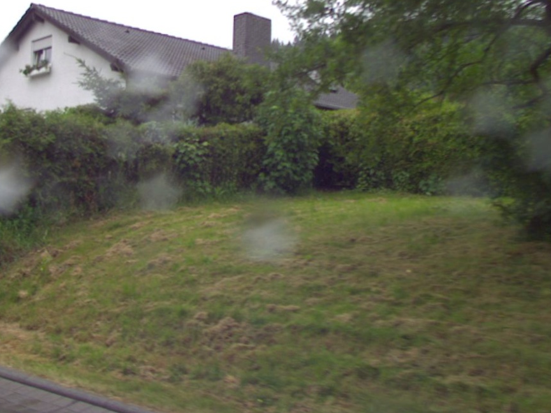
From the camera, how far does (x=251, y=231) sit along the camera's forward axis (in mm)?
8902

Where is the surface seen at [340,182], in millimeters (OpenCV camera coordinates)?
(1566, -592, 16708)

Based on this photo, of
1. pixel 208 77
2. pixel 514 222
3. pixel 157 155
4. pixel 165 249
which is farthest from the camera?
pixel 208 77

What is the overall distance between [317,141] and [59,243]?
6942 mm

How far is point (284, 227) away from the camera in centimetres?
900

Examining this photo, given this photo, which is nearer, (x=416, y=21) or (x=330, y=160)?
(x=416, y=21)

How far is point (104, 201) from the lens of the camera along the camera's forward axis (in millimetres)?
10731

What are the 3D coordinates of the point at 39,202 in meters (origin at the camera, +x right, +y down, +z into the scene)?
(-3.76, -0.05, 9.75)

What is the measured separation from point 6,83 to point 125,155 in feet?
47.8

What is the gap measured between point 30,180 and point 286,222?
13.2 feet

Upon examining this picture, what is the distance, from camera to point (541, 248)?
22.4ft

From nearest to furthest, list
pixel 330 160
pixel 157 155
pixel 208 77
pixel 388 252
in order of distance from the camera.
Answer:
pixel 388 252 → pixel 157 155 → pixel 208 77 → pixel 330 160

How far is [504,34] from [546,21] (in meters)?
1.23

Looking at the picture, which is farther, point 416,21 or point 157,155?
point 157,155

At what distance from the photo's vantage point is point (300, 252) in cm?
767

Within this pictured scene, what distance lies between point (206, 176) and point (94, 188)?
9.24 ft

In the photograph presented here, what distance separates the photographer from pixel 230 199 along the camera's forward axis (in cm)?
1286

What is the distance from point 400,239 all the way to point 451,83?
349 cm

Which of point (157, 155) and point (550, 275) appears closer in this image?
point (550, 275)

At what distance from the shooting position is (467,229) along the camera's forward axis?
7.98 m

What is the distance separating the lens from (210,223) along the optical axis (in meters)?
9.59

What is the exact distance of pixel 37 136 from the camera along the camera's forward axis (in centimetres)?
944

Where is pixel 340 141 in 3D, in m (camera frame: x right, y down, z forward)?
(1.49, -1.52, 15.72)
